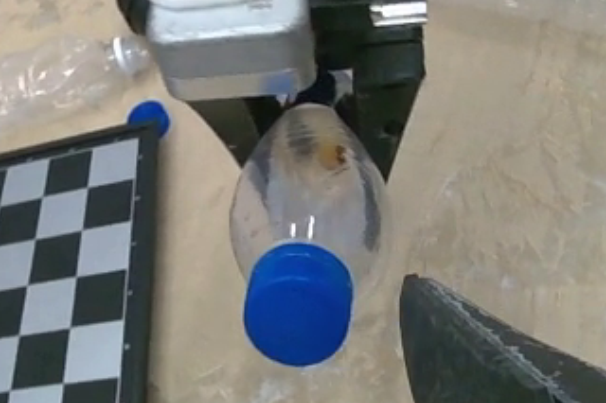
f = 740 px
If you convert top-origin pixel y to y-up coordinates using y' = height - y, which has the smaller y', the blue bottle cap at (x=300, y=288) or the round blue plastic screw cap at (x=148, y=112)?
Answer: the blue bottle cap
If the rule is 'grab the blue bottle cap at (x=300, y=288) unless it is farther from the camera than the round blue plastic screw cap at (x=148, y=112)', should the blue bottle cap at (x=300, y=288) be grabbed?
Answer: yes
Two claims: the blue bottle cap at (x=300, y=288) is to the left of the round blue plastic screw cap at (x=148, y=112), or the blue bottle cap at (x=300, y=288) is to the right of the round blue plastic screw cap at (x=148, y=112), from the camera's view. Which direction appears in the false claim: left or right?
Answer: left
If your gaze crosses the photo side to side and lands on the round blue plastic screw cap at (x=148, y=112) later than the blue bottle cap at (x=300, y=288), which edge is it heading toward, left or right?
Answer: left
